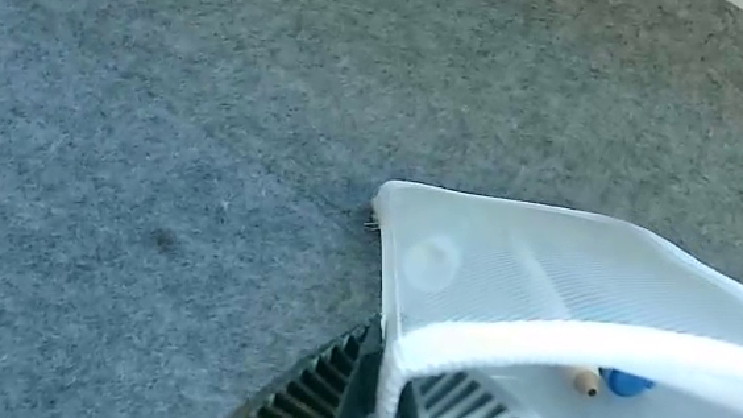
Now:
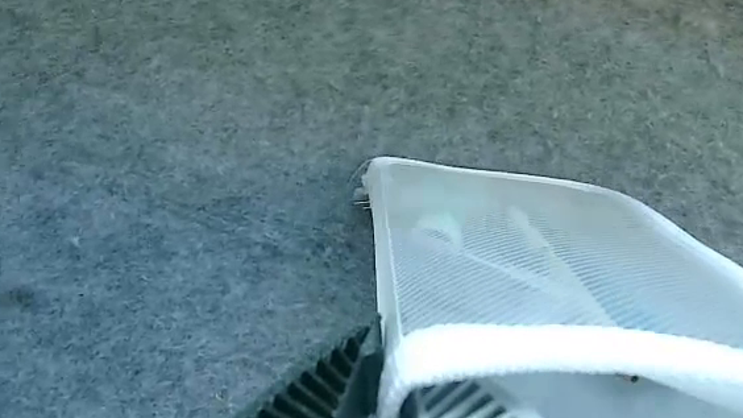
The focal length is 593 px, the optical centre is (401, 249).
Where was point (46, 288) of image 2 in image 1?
[187, 240]
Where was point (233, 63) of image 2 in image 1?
[413, 86]
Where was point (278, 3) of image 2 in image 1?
[470, 42]
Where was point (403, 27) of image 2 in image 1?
[582, 99]
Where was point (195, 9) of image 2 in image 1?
[392, 25]
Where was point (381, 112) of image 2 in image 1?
[538, 174]
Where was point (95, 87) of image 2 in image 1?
[283, 69]
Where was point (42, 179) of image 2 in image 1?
[212, 138]
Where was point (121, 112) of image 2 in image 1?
[299, 99]
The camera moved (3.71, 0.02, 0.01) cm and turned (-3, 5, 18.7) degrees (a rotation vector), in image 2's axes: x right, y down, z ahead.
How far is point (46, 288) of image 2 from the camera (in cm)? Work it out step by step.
In image 1: (187, 240)
Lens distortion: small
Corrected for the turn = (187, 240) rotated by (3, -5, -18.7) degrees = (131, 289)
Shift in x = 131 − 46 = 85 px
Pixels from centre = 131 − 401 = -270 px
Depth = (focal length × move right − pixels from centre × move ahead) ÷ shift = (593 × 3.71 − (-270) × 0.01) ÷ 85 = (2200.03 − (-2.7)) ÷ 85 = 2202.73 ÷ 85 = 25.9 cm
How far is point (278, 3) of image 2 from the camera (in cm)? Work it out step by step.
In image 1: (470, 42)
Lens distortion: small
Corrected for the turn = (470, 42) rotated by (3, -5, -18.7) degrees = (343, 4)
Shift in x = 343 − 278 = 65 px
Pixels from centre = 343 − 401 = -58 px
Depth = (focal length × move right − pixels from centre × move ahead) ÷ shift = (593 × 3.71 − (-58) × 0.01) ÷ 65 = (2200.03 − (-0.58)) ÷ 65 = 2200.61 ÷ 65 = 33.9 cm
